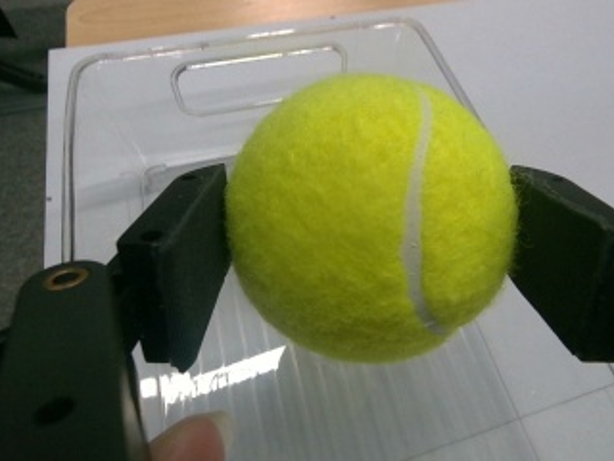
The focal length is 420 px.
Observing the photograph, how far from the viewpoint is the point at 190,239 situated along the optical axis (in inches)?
3.40

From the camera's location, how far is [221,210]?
10.5 cm

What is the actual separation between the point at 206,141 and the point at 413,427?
19.2 centimetres

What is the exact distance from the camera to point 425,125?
0.085m

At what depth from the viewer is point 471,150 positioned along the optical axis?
0.087 metres

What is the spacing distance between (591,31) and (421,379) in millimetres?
320

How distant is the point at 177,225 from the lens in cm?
8.2

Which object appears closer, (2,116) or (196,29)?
(196,29)

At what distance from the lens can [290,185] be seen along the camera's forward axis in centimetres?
8.8

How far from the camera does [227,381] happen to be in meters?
0.190

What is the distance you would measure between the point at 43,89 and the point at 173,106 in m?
1.222

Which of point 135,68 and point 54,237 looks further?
point 54,237

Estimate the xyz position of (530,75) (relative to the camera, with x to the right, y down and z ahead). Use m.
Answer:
(0.164, -0.114, 0.293)

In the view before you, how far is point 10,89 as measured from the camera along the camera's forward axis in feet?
3.997

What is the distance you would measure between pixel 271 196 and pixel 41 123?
1307mm

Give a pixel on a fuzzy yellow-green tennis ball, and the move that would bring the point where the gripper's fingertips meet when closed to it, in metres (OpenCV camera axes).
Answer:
(369,218), offset (-0.001, 0.002, -0.024)

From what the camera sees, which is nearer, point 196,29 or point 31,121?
point 196,29

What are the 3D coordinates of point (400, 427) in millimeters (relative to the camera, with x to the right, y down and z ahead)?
(41, 86, 179)
